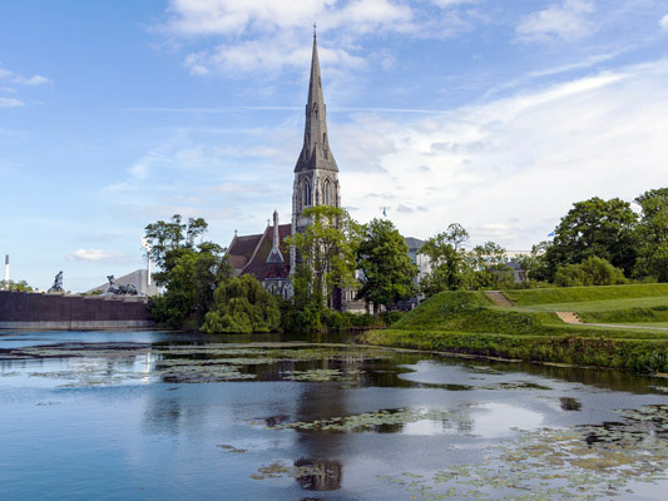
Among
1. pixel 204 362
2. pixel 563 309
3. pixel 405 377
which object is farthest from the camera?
pixel 563 309

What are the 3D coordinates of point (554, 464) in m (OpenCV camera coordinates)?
(4.69, 4.55, 13.23)

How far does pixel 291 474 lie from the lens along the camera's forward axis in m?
12.7

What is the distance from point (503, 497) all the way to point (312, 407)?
32.2 ft

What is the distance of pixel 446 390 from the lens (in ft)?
79.2

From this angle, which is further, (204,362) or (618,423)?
(204,362)

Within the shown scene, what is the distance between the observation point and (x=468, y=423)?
17771 millimetres

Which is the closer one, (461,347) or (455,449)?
(455,449)

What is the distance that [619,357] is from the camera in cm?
2951

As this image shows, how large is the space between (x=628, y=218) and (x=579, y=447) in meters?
58.6

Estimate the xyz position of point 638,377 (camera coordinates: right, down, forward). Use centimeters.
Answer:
(1298, 543, 2655)

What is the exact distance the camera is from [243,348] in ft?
155

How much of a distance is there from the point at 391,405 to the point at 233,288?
60.2 meters

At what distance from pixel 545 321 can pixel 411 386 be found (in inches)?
670

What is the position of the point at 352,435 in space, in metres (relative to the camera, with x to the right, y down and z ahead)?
(0.49, 4.86, 16.27)

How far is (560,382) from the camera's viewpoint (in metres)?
25.7

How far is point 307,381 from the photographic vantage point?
26.7 meters

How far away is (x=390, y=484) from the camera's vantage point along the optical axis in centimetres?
1220

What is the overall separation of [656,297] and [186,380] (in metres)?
36.0

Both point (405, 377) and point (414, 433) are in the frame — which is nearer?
point (414, 433)

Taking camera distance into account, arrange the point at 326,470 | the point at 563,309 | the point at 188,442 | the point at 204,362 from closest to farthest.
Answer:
the point at 326,470, the point at 188,442, the point at 204,362, the point at 563,309

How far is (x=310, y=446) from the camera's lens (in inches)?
593

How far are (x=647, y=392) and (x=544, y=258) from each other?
50.8m
